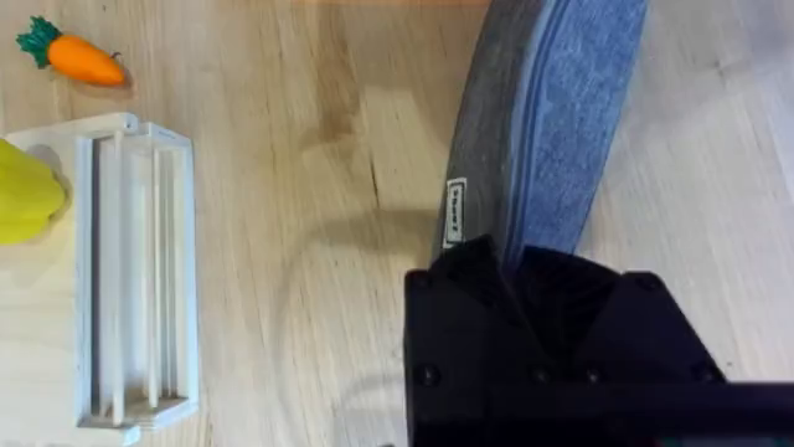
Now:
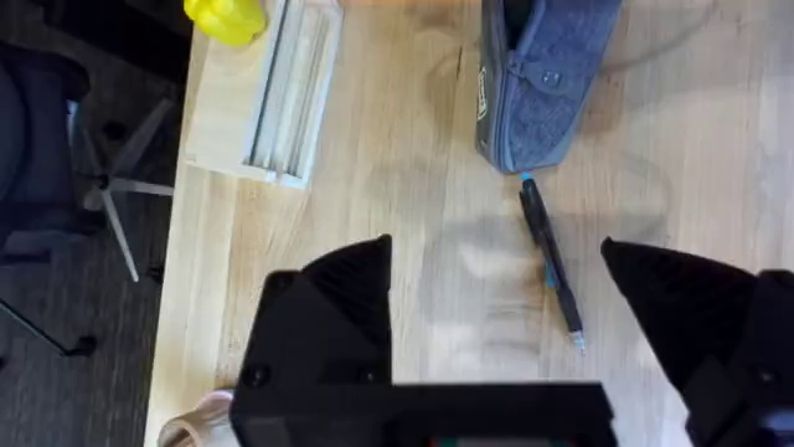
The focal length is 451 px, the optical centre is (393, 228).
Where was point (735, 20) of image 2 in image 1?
[712, 63]
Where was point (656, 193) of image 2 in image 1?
[694, 304]
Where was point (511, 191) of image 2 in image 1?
hidden
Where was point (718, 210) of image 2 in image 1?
[780, 310]
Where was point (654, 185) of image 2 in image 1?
[687, 295]
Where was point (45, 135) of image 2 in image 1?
out of view
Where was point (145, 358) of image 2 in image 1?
out of view
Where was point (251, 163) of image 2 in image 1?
[94, 416]
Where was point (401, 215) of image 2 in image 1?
[353, 415]
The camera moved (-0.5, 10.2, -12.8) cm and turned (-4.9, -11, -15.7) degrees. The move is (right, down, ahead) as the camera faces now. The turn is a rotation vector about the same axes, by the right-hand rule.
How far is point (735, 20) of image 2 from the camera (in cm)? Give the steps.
Match in image 1: (712, 63)
Lens distortion: small
Without the rotation = (712, 63) rotated by (4.9, 11, 15.7) degrees = (927, 110)
Parallax in x = 927 − 735 = 192 px
Pixels from centre = 927 − 393 = 534 px
Depth = (focal length × move right − pixels from centre × move ahead) ÷ parallax = (451 × (-0.5) − 534 × (-12.8)) ÷ 192 = (-225.5 − (-6835.2)) ÷ 192 = 6609.7 ÷ 192 = 34.4 cm
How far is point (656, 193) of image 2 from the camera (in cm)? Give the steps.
Match in image 1: (694, 304)
Lens distortion: small
Without the rotation = (694, 304) rotated by (4.9, 11, 15.7) degrees = (797, 376)
Parallax in y = 376 − 193 = 183 px
Pixels from centre = 376 − 228 = 148 px
Depth = (focal length × move down − pixels from centre × move ahead) ÷ parallax = (451 × 10.2 − 148 × (-12.8)) ÷ 183 = (4600.2 − (-1894.4)) ÷ 183 = 6494.6 ÷ 183 = 35.5 cm
